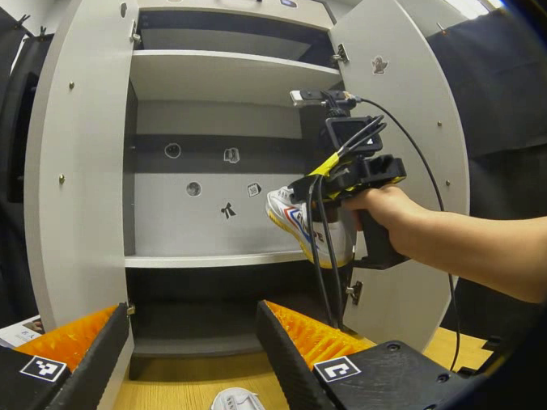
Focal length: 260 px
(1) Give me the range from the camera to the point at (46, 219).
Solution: 145 mm.
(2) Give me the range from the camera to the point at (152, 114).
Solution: 644 mm.
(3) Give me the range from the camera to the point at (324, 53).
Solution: 644 mm.
